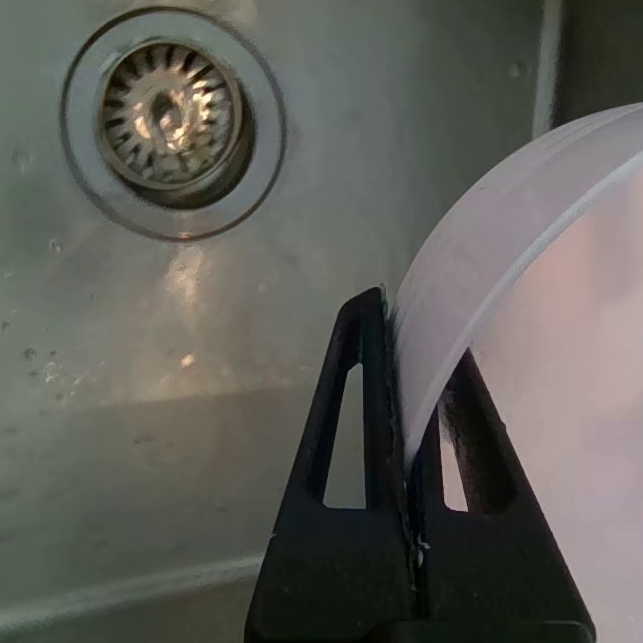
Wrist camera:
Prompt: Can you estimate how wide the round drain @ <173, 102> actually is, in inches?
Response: I'd say 4.7 in.

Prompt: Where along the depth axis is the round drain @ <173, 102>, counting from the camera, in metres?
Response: The round drain @ <173, 102> sits about 0.352 m away.

